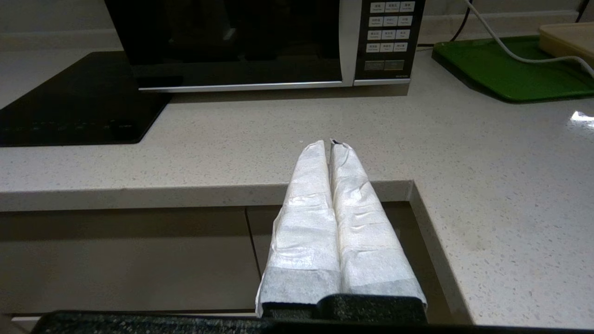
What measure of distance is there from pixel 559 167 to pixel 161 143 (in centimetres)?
56.0

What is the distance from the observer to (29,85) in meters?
0.670

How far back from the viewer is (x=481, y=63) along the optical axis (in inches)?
24.10

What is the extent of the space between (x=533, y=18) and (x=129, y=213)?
105.4cm

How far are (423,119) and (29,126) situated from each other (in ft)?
2.246

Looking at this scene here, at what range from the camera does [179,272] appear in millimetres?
539

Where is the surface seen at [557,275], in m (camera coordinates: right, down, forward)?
(0.240, 0.099, 0.271)

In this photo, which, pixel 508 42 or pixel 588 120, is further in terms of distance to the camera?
pixel 508 42

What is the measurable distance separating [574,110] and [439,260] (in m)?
0.402

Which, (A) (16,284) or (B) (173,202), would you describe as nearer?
(B) (173,202)

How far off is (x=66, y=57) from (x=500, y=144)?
1.028 meters

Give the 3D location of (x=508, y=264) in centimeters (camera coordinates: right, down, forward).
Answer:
(20.2, 9.3, 28.1)

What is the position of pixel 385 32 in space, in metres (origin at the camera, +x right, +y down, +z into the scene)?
(0.138, -0.215, 0.466)

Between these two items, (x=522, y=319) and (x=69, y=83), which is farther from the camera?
(x=69, y=83)

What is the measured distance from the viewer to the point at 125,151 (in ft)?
1.481

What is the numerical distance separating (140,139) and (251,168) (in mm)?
207

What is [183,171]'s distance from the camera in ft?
1.328

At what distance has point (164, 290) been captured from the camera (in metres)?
0.587

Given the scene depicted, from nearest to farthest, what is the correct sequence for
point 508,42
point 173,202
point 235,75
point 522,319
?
1. point 522,319
2. point 173,202
3. point 235,75
4. point 508,42

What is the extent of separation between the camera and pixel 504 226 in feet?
1.033

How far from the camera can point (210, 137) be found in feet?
1.517

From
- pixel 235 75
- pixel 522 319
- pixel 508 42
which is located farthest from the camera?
pixel 508 42

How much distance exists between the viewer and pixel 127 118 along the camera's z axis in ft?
1.696
